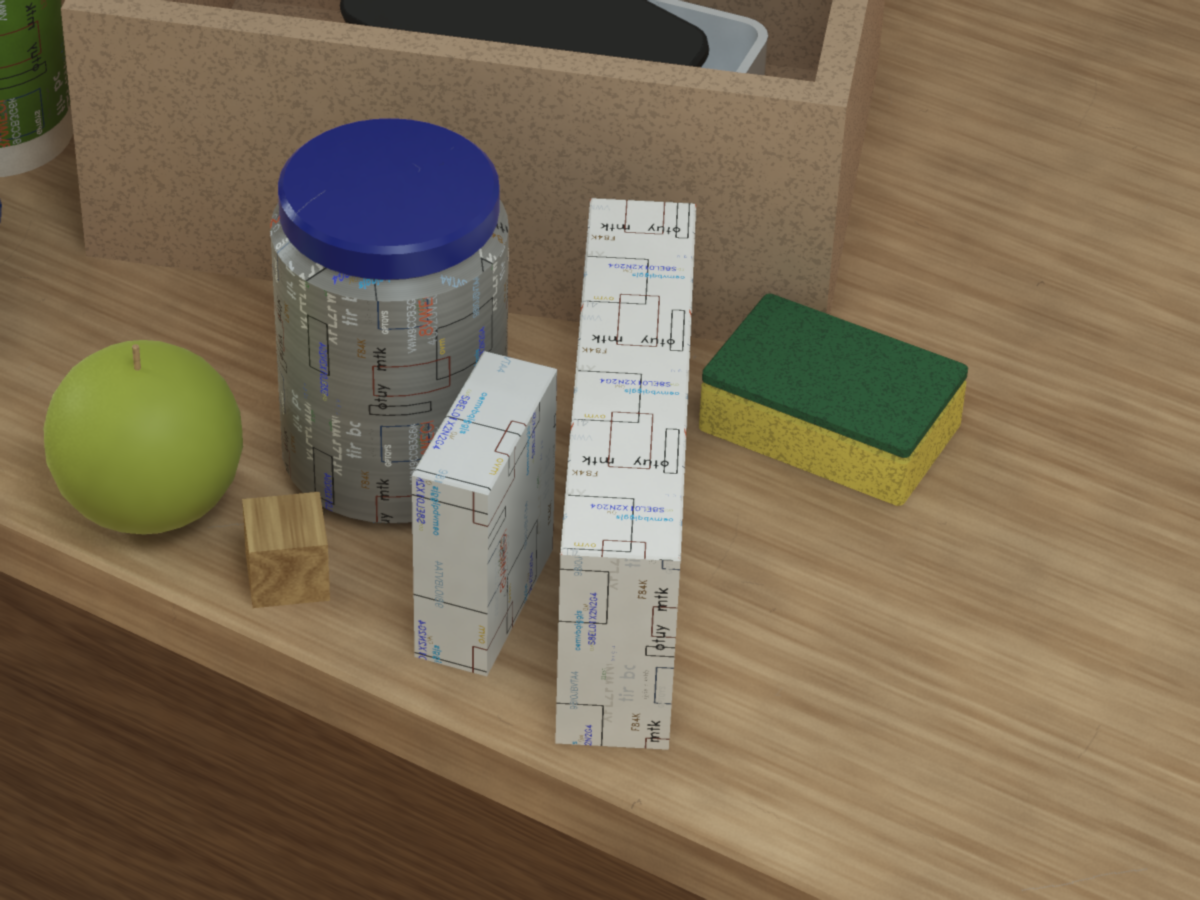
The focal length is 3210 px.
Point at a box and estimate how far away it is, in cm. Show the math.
Pixel: (626, 477)
Endpoints: (568, 470), (683, 476)
Size in the image = √((683 - 568)² + (476 - 470)²) = 115 px
Physical size ≈ 3.8 cm
Distance = focal length × physical size / size in the image = 3210 × 3.8 / 115 = 106.1 cm
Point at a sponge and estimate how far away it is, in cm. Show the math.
Pixel: (833, 398)
Endpoints: (717, 353), (948, 441)
Size in the image = √((948 - 717)² + (441 - 353)²) = 247 px
Physical size ≈ 9.3 cm
Distance = focal length × physical size / size in the image = 3210 × 9.3 / 247 = 120.9 cm
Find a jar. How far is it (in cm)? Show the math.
Pixel: (381, 303)
Endpoints: (384, 119), (403, 522)
Size in the image = √((403 - 384)² + (522 - 119)²) = 403 px
Physical size ≈ 14.7 cm
Distance = focal length × physical size / size in the image = 3210 × 14.7 / 403 = 117.1 cm
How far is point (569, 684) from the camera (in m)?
1.086
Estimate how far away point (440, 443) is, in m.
1.088
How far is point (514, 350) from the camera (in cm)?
126.2
